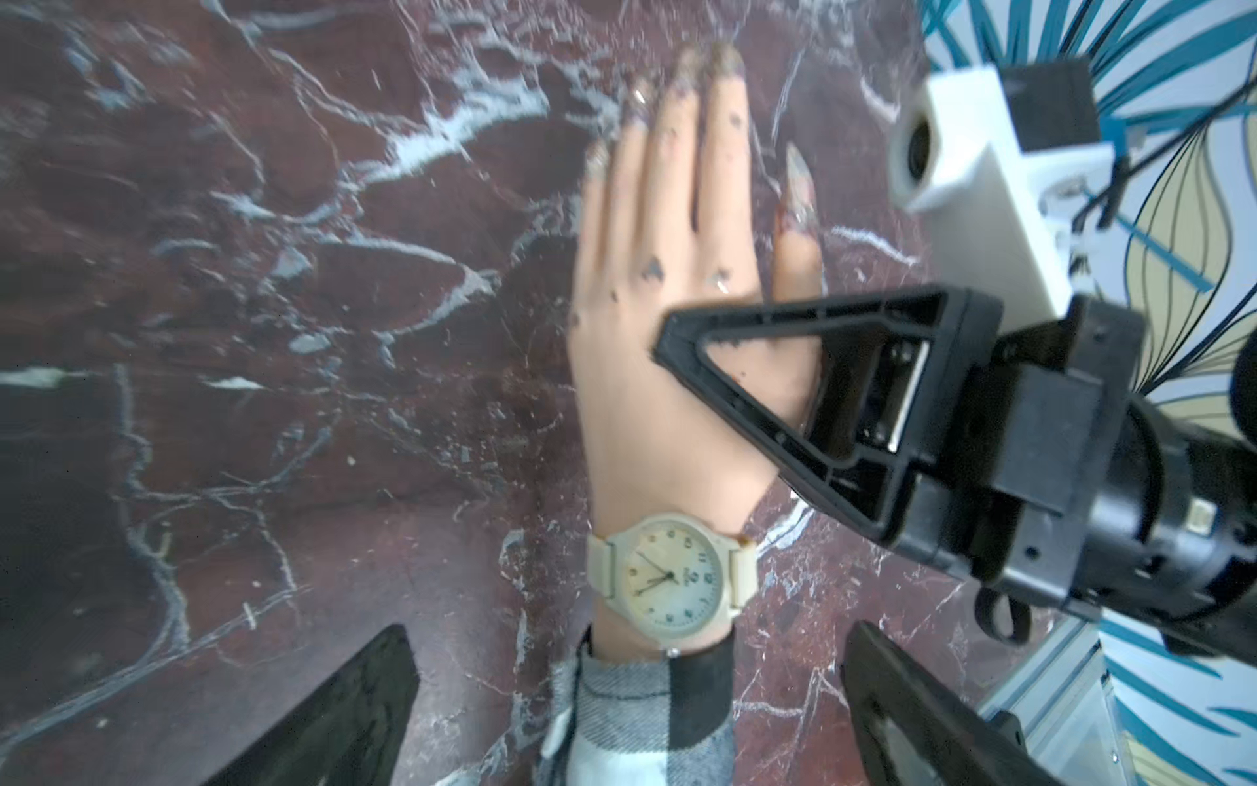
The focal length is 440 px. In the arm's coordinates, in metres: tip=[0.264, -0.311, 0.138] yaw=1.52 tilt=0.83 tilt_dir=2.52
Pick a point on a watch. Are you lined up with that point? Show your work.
Watch: pixel (669, 579)
Going straight down, the gripper lands at: (487, 562)
Gap right in the image ≈ 0.032 m
Gap up in the image ≈ 0.006 m (measured in the arm's xy plane; from this camera angle, the point appears below the landing spot)
Image right, in the arm's axes = (cos(yaw), sin(yaw)) = (cos(1.52), sin(1.52)) = (0.051, 0.999)
Image up, in the arm's axes = (-sin(yaw), cos(yaw)) = (-0.999, 0.051)
Move = gap right · image right + gap up · image up = 0.032 · (0.051, 0.999) + 0.006 · (-0.999, 0.051) = (-0.004, 0.032) m
Target = tip + move = (0.264, -0.311) + (-0.004, 0.032) = (0.260, -0.279) m
Distance to move = √((-0.004)² + 0.032²) = 0.032 m
Lined up (within 0.02 m)? 0.032 ≥ 0.02, so no
